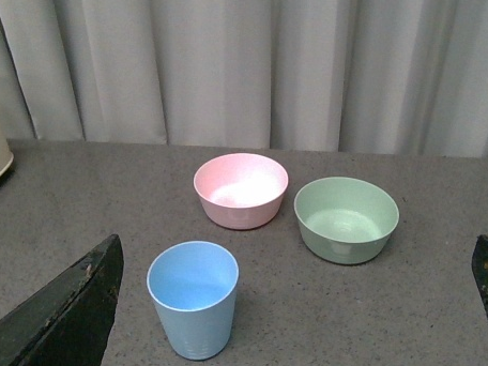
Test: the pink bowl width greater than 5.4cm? yes
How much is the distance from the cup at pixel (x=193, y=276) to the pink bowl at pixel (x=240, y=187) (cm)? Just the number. 20.8
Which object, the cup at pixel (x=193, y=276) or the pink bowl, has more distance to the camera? pink bowl
